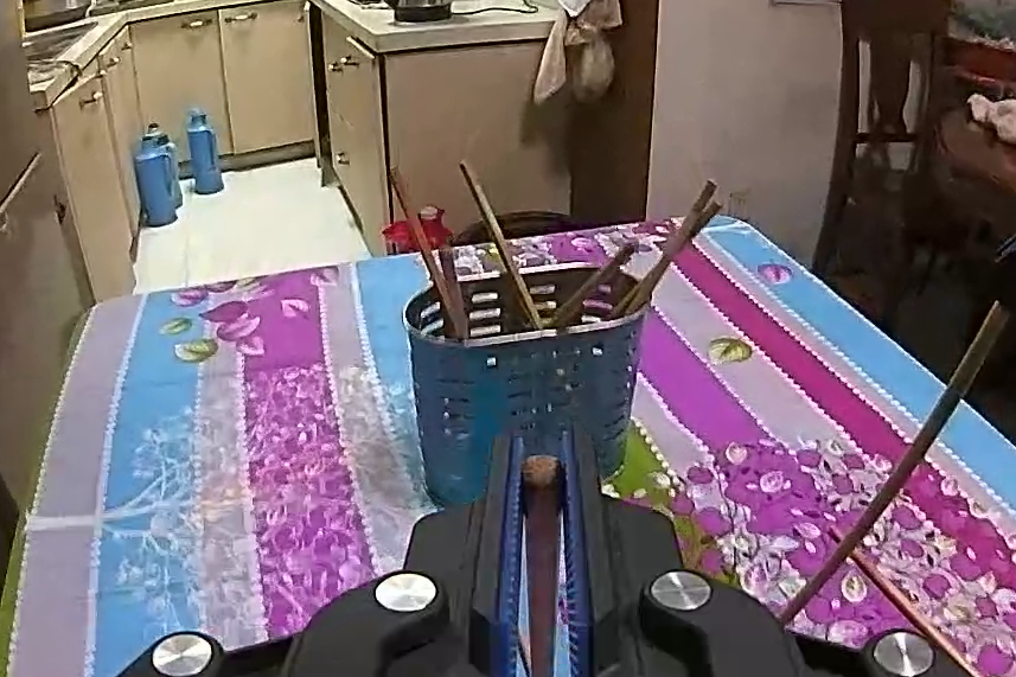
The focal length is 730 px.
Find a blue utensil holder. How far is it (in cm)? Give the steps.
Position in the image: (529, 383)
Endpoints: (415, 398), (636, 368)
Size in pixels = √((636 − 415)² + (398 − 368)²) = 223 px
Physical size ≈ 14.0 cm
Distance = focal length × physical size ÷ size in pixels = 730 × 14.0 ÷ 223 = 45.8 cm
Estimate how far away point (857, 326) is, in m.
0.686
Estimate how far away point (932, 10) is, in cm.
185.9
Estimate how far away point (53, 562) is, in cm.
39.4
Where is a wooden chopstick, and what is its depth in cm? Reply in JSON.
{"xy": [516, 298], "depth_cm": 46.7}
